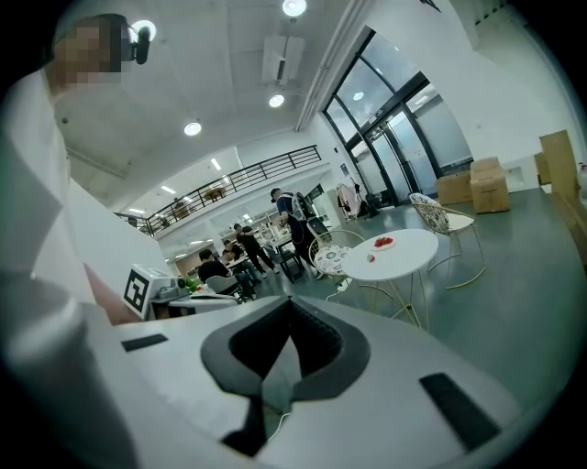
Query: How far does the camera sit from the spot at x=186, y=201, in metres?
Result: Approx. 4.453 m.
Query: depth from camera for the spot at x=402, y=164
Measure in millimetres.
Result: Approx. 3129 mm.
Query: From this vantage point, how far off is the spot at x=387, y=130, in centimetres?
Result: Approx. 297.3 cm.
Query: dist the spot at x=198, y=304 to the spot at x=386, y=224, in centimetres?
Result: Approx. 389.1 cm.
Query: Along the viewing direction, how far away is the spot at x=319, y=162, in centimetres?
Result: Approx. 545.8 cm.
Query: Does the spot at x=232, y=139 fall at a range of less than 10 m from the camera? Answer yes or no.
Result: Yes.
